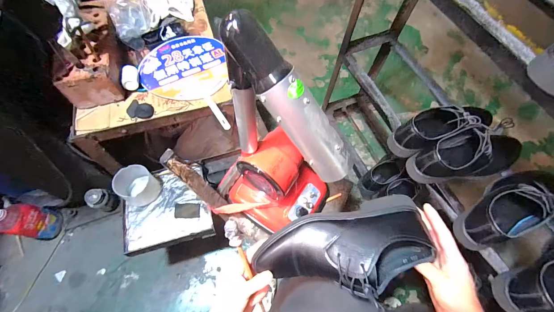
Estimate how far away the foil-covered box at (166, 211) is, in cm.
70.2
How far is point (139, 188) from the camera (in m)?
0.643
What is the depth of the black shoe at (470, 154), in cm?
59.3
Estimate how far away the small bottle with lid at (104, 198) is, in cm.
86.9
